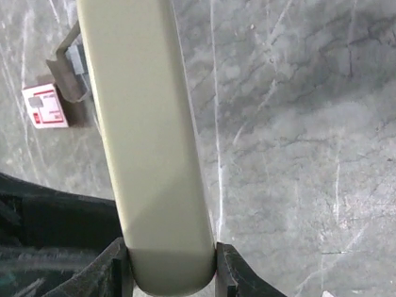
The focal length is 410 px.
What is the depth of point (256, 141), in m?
0.221
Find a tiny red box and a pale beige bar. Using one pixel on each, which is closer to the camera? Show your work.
Tiny red box: at (45, 103), depth ~ 34.7 cm
Pale beige bar: at (150, 145), depth ~ 12.4 cm
Depths: 12.4 < 34.7
Closer: pale beige bar
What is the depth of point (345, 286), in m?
0.216
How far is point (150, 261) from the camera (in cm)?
13.2
